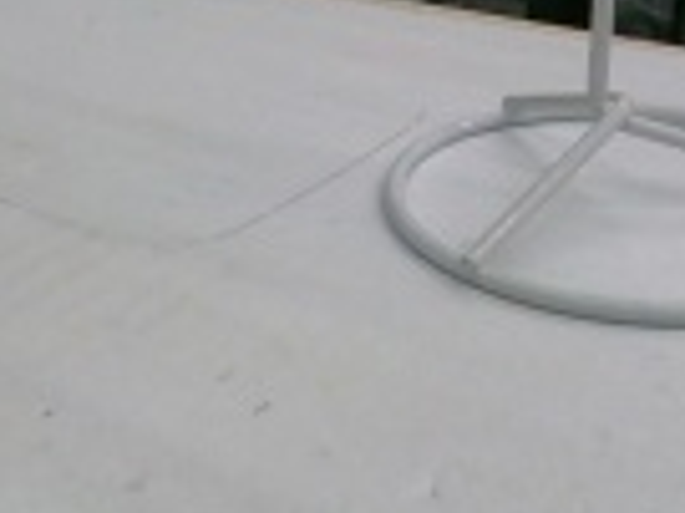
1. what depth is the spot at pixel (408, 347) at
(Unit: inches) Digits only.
10.1
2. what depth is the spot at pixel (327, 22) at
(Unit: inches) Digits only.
19.0
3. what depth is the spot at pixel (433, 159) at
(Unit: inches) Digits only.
13.7
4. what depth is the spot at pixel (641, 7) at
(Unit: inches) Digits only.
66.4
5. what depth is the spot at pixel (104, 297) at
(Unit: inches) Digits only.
10.9
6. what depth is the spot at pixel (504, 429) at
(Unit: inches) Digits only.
9.0
